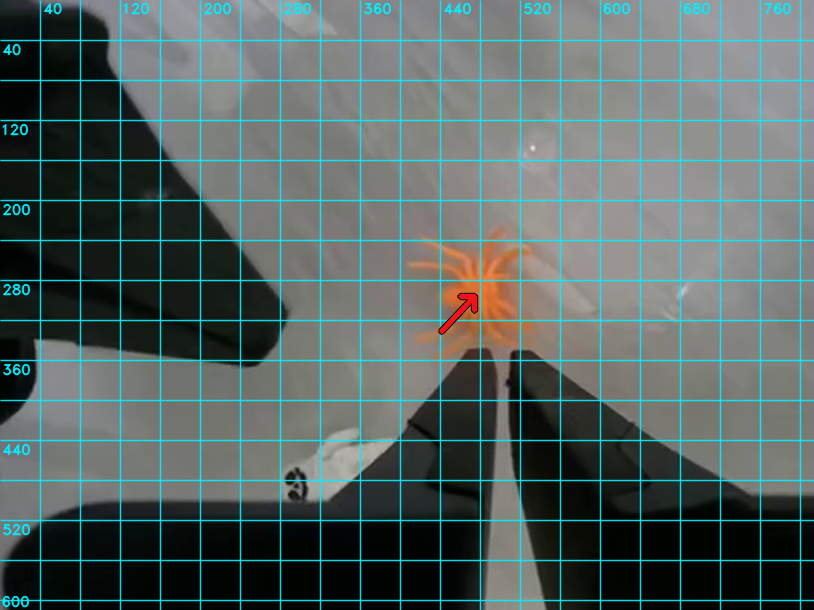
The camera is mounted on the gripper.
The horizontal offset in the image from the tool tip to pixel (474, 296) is 0.2 inches left.
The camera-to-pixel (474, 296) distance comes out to 5.6 inches.
